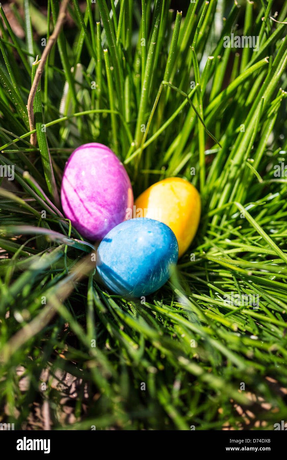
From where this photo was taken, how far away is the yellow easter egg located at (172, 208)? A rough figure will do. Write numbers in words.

twenty centimetres

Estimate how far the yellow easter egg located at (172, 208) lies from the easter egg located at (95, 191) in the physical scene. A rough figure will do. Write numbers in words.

five centimetres

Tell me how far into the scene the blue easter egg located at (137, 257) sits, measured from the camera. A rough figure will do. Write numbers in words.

seventeen centimetres

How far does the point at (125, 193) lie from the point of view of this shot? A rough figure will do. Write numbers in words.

twenty centimetres

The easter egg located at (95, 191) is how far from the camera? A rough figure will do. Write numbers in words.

nineteen centimetres

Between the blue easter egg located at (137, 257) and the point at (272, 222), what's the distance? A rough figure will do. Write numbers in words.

ten centimetres

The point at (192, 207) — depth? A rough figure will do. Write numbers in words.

twenty-one centimetres

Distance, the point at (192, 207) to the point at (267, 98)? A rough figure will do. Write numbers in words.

eight centimetres

